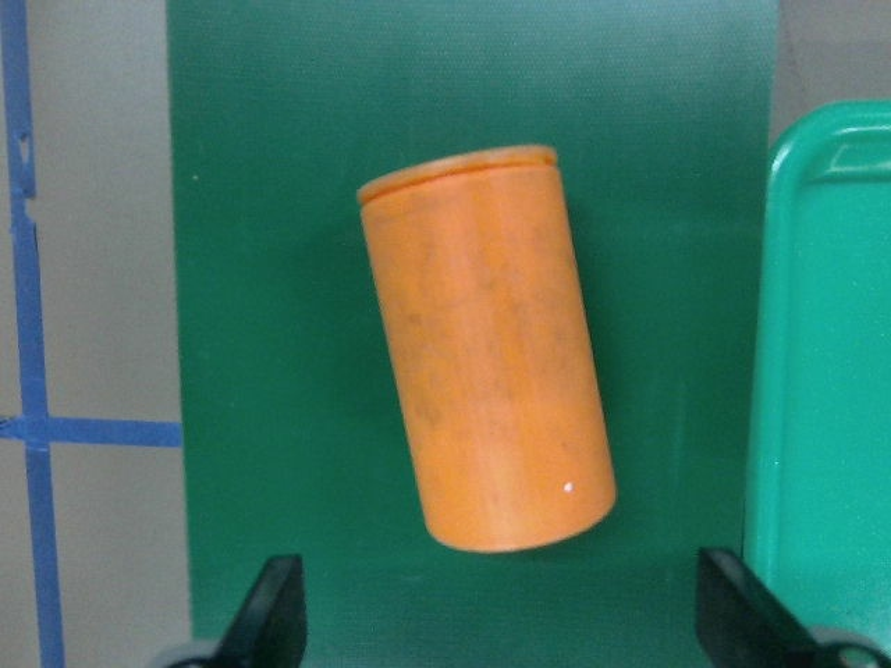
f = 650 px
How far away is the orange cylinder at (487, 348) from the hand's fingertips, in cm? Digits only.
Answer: 6.1
